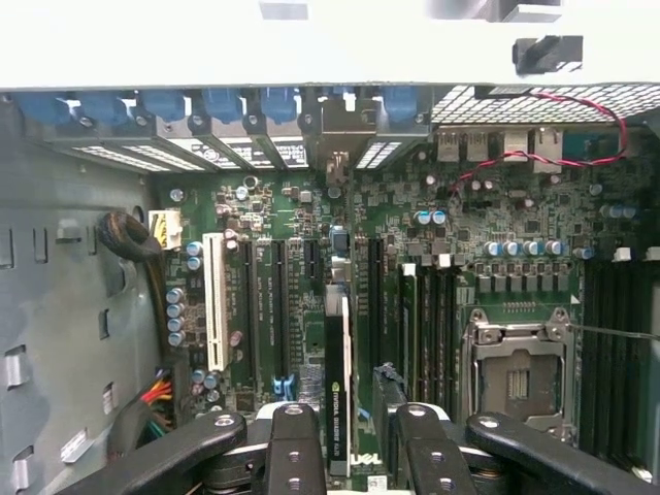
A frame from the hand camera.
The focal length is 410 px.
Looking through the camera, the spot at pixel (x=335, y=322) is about 0.190 m away.
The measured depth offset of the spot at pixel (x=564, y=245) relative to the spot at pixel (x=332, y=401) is 0.069 m.
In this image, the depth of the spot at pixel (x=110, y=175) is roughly 0.210 m.
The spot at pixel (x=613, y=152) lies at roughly 0.257 m from the camera.
